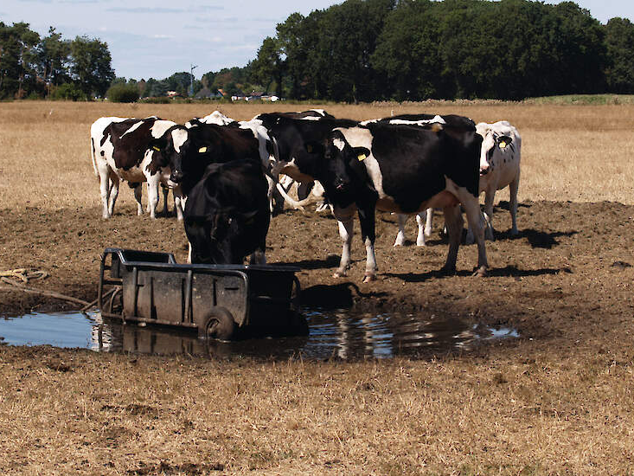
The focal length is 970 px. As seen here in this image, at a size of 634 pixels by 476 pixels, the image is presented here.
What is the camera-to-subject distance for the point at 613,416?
7274mm

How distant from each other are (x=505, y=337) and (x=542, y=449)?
3.85 metres

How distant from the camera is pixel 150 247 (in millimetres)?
15177

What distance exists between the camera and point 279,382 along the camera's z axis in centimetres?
814

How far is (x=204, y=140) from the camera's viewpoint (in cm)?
1445

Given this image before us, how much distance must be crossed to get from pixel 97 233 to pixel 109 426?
31.3 feet

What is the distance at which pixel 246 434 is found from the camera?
22.3ft

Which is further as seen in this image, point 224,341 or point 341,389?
point 224,341

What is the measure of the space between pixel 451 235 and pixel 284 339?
4.41 meters

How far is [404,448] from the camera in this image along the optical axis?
6568mm

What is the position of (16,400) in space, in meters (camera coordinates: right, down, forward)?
(-2.34, 1.26, 7.51)

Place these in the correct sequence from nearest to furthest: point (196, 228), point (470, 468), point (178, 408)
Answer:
point (470, 468), point (178, 408), point (196, 228)

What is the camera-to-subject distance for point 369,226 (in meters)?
13.1

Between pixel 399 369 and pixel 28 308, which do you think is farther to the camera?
pixel 28 308

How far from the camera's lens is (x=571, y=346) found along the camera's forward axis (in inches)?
381

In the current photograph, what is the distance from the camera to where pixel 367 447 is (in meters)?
6.56

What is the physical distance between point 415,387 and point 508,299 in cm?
426

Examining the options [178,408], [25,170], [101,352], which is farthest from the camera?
[25,170]

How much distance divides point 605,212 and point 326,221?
5.28m

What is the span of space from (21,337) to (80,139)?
101ft

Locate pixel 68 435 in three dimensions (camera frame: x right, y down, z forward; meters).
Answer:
(-1.73, 1.38, 6.73)

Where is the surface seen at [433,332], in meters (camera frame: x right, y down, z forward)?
(1.27, 1.03, 10.68)

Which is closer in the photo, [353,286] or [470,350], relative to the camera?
[470,350]
